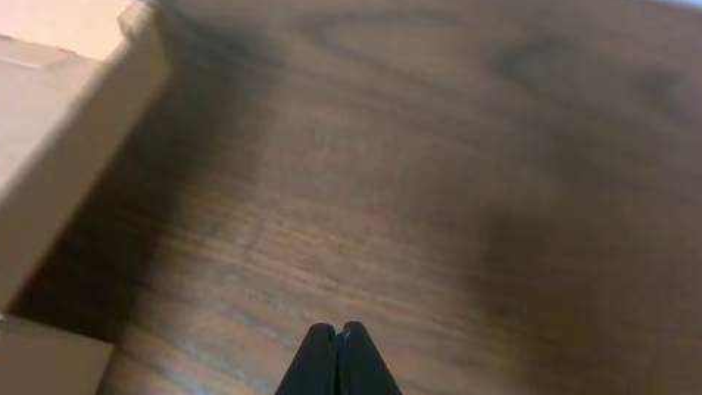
How much farther into the scene does point (161, 92) lie than point (289, 335)?

4.8 cm

Quick one: point (136, 39) nearer the lens than point (230, 168)? Write 1 for yes and 0 for no.

1

What's the camera depth reading for point (159, 243)?

26.3 cm

Tell me how far into the scene point (604, 307) sits, measured from the camera.

25.3 cm

Determine the distance from point (356, 245) to point (161, 92).

15.7 cm

Camera distance of point (356, 245)?

26.4 cm

